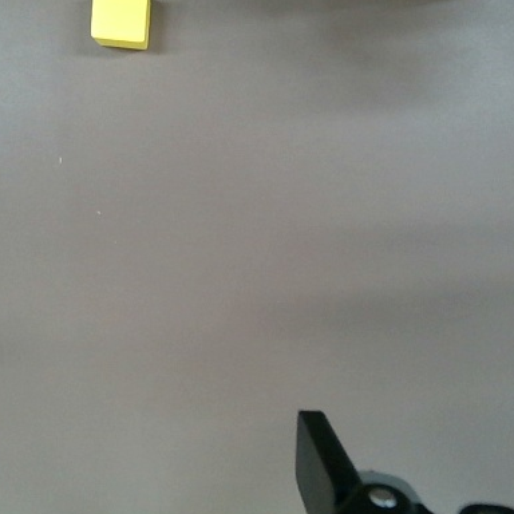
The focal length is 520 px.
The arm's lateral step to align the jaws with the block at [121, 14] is 4.4 centimeters to the left.
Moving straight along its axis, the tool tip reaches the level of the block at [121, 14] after 33.7 centimeters.
